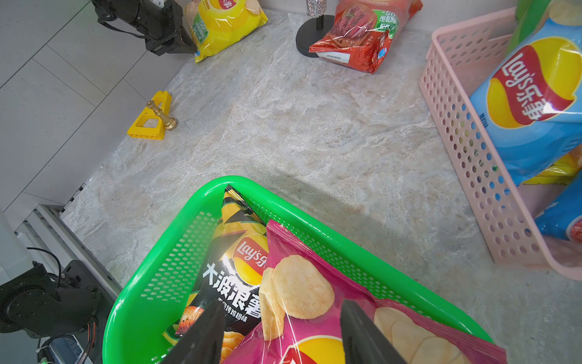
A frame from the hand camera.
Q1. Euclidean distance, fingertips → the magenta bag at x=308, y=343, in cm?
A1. ~9.1 centimetres

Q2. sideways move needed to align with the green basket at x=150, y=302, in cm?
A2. 18.3 centimetres left

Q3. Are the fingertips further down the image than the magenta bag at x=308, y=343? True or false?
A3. False

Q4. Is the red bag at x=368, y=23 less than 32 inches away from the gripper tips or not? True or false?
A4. True

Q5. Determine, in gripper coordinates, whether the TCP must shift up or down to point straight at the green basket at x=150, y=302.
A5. Down

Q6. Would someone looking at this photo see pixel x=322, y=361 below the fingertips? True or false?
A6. True

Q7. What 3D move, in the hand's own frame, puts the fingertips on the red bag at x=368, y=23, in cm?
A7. 14.4 centimetres right, 17.4 centimetres up, 37.0 centimetres forward

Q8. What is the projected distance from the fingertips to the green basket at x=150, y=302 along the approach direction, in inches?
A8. ~4.9 inches

